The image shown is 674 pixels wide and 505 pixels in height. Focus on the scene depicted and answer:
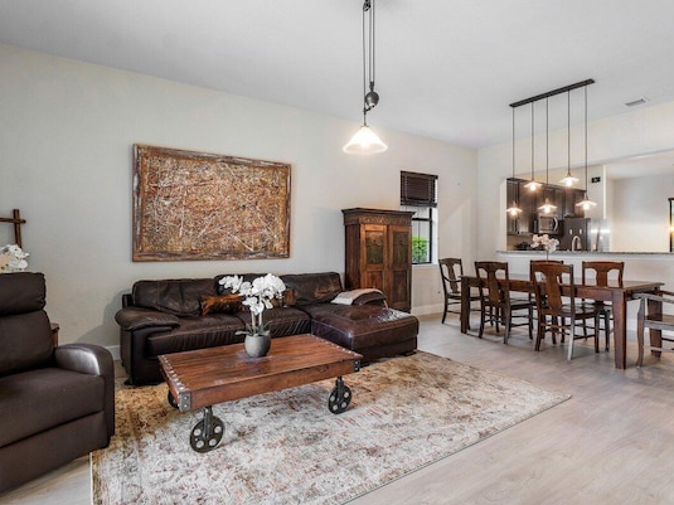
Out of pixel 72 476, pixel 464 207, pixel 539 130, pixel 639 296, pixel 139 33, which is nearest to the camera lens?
pixel 72 476

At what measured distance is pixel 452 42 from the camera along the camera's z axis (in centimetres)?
351

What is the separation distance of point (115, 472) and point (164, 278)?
2.55 m

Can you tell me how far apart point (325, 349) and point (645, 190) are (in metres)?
9.81

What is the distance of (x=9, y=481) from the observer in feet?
5.96

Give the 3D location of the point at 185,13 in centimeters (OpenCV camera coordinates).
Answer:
(-120, -190, 305)

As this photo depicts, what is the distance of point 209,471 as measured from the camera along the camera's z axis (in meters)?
2.06

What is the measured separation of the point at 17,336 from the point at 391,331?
3010 mm

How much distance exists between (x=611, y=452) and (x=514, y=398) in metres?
0.79

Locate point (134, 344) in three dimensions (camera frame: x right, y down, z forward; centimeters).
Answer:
(-169, 77, 319)

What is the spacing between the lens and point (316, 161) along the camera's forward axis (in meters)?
5.47

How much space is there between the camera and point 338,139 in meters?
5.68

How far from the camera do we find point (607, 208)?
925cm

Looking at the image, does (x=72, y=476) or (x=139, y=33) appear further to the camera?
(x=139, y=33)

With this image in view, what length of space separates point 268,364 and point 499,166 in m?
6.04

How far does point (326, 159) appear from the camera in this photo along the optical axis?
18.3 ft

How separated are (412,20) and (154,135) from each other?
9.52 ft

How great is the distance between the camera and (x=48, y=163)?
3692 mm

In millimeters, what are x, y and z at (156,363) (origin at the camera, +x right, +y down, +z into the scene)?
(-1543, 948, 3270)

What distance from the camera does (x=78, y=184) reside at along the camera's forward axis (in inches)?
151

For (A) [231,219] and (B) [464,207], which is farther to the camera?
(B) [464,207]

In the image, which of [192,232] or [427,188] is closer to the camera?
[192,232]

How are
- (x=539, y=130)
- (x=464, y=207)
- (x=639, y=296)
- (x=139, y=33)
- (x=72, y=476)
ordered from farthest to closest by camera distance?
(x=464, y=207) > (x=539, y=130) > (x=639, y=296) > (x=139, y=33) > (x=72, y=476)
